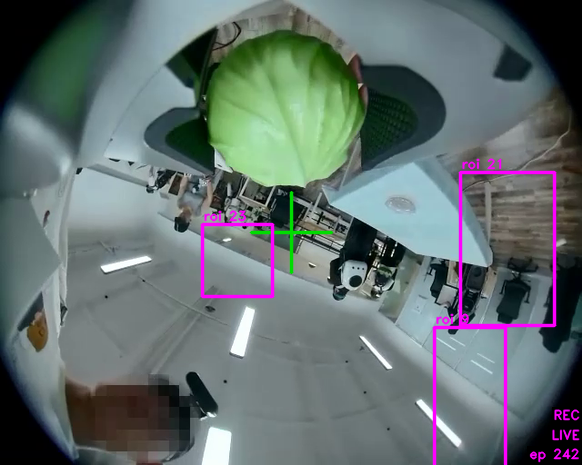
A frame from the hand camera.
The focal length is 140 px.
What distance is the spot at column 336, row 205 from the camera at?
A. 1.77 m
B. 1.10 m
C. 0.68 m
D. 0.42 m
B.

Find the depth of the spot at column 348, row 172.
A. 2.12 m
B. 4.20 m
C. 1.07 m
C.

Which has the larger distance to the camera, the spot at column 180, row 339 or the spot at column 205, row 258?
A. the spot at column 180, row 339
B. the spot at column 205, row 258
B.

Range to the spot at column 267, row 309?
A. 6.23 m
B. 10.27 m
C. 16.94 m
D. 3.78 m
D.

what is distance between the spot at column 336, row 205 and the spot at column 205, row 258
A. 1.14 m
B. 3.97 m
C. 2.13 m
B.

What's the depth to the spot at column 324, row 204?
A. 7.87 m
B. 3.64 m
B.

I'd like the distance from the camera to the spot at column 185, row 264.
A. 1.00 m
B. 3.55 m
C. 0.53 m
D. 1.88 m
B.

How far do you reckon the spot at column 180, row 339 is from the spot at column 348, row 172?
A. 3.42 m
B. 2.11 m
A.

